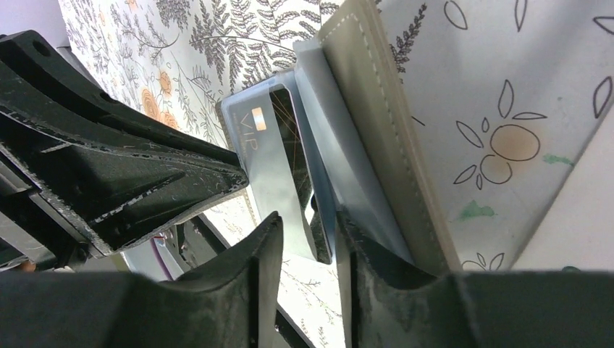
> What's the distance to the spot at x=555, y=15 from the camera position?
The distance between the lens and the spot at x=555, y=15 is 0.075 m.
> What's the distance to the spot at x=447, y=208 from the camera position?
The distance between the lens and the spot at x=447, y=208 is 0.114 m.
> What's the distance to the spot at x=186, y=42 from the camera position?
The distance between the lens and the spot at x=186, y=42 is 0.205 m.
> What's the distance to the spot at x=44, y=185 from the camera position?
The distance between the lens and the spot at x=44, y=185 is 0.131 m.
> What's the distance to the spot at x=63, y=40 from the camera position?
The distance between the lens and the spot at x=63, y=40 is 0.493 m.
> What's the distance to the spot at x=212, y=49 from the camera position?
The distance between the lens and the spot at x=212, y=49 is 0.186 m.
